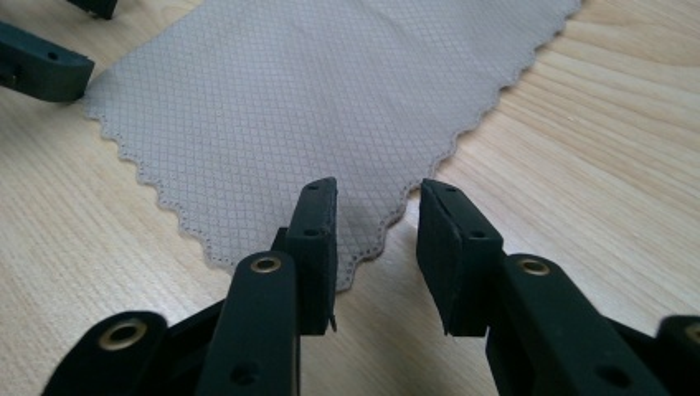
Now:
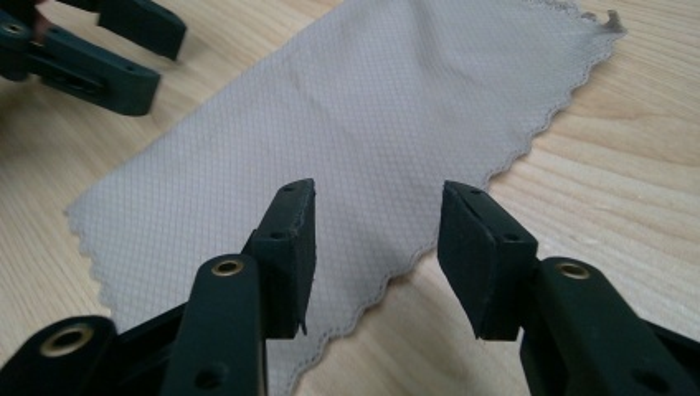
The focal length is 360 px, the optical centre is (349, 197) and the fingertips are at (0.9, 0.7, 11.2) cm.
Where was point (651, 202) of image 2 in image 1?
[639, 91]
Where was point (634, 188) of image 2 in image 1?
[622, 81]
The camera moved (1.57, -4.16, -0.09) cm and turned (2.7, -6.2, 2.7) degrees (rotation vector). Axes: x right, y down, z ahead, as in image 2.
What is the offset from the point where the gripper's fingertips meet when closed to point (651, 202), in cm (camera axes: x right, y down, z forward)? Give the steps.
In image 1: (639, 91)
Lens distortion: small
Corrected for the turn = (639, 91) rotated by (-2.7, 6.2, -2.7) degrees = (699, 84)
Parallax in y = 84 − 202 = -118 px
Pixels from centre = 84 − 197 = -113 px
Depth = (focal length × move down − pixels from centre × move ahead) / parallax = (360 × (-4.16) − (-113) × (-0.09)) / (-118) = (-1497.6 − 10.17) / (-118) = -1507.77 / (-118) = 12.8 cm
Right of the camera ≈ 10.9 cm
Down from the camera ≈ 0.2 cm
Offset = (right, down, depth) − fingertips = (10.9, 0.2, 12.8) − (0.9, 0.7, 11.2) = (10.0, -0.5, 1.6) cm
Between the fingers? no
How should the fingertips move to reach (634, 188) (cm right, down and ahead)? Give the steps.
In image 1: (622, 81)
Lens distortion: small
Corrected for the turn = (622, 81) rotated by (-2.7, 6.2, -2.7) degrees = (678, 75)
Parallax in y = 75 − 188 = -113 px
Pixels from centre = 75 − 197 = -122 px
Depth = (focal length × move down − pixels from centre × move ahead) / parallax = (360 × (-4.16) − (-122) × (-0.09)) / (-113) = (-1497.6 − 10.98) / (-113) = -1508.58 / (-113) = 13.4 cm
Right of the camera = (x − centre x) × depth / focal length = (634 − 349) × 13.4 / 360 = 10.6 cm
Down from the camera = (y − centre y) × depth / focal length = (188 − 197) × 13.4 / 360 = -0.3 cm
Offset = (right, down, depth) − fingertips = (10.6, -0.3, 13.4) − (0.9, 0.7, 11.2) = (9.7, -1.0, 2.2) cm
Between the fingers? no
